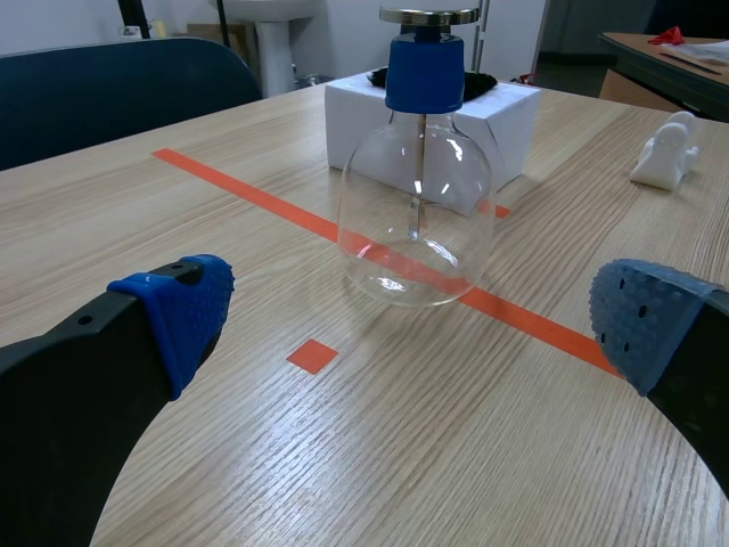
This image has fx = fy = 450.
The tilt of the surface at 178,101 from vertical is 21°.
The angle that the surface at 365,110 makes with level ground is 90°.
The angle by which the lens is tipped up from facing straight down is 54°.
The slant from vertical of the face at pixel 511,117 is 3°.
